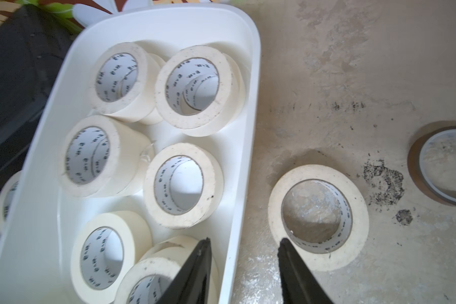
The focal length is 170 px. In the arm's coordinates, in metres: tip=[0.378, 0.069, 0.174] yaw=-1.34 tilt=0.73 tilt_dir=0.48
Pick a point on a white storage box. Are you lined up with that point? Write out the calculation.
White storage box: at (245, 157)
Going straight down, the gripper lands at: (267, 217)
Gap right in the image ≈ -0.014 m
Gap up in the image ≈ 0.064 m
Image right, in the arm's axes = (cos(yaw), sin(yaw)) = (cos(-1.34), sin(-1.34)) = (0.229, -0.973)
Image up, in the arm's axes = (-sin(yaw), cos(yaw)) = (0.973, 0.229)
Move = gap right × image right + gap up × image up = -0.014 × (0.229, -0.973) + 0.064 × (0.973, 0.229) = (0.059, 0.028) m
Goal = tip + move = (0.378, 0.069) + (0.059, 0.028) = (0.437, 0.097) m
Length of the move = √(0.059² + 0.028²) = 0.065 m
Lined up (within 0.02 m)? 0.065 ≥ 0.02, so no
